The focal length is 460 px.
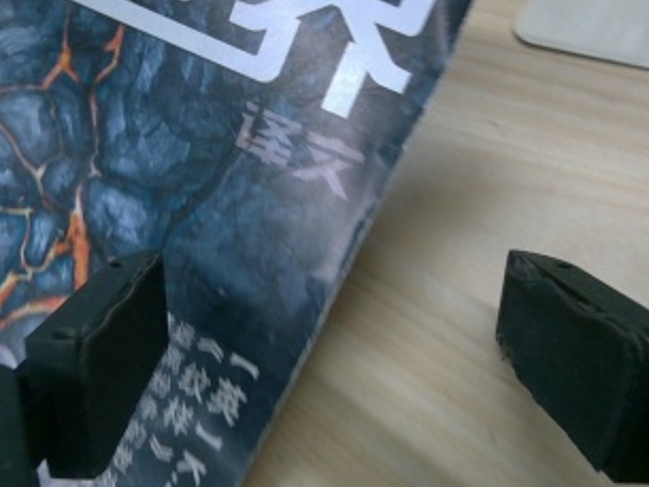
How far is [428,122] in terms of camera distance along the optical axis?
13.9cm

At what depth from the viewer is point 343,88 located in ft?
0.32

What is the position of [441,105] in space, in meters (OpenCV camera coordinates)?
(0.034, -0.041, 0.140)

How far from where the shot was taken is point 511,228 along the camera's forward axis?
0.12 metres

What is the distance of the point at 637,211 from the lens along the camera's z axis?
111 millimetres

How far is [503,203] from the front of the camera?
0.397ft

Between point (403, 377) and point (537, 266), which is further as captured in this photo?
point (403, 377)

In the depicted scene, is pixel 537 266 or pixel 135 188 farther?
pixel 135 188

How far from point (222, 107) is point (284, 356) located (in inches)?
2.32

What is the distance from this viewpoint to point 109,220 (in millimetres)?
113

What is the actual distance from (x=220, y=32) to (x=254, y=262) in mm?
53

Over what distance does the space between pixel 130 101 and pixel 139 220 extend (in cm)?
3.0

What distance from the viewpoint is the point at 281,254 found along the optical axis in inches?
4.07

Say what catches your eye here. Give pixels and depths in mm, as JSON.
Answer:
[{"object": "magazine", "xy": [105, 149], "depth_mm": 115}]

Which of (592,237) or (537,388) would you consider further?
(592,237)

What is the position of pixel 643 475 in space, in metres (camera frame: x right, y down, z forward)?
(0.042, 0.031, 0.064)

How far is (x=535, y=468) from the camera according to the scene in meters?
0.09

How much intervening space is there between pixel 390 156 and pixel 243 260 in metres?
0.04
